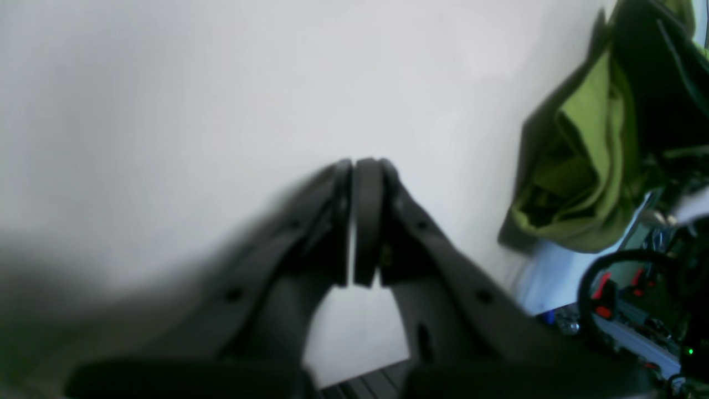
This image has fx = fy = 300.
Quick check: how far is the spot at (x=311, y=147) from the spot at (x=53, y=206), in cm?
about 8.2 centimetres
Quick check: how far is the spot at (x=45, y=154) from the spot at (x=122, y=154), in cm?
about 1.8 centimetres
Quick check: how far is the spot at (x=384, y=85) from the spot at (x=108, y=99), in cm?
about 9.1 centimetres
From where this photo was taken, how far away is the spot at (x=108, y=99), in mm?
about 84 millimetres
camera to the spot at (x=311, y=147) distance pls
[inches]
about 4.7 inches
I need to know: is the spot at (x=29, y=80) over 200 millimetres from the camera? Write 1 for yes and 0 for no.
0
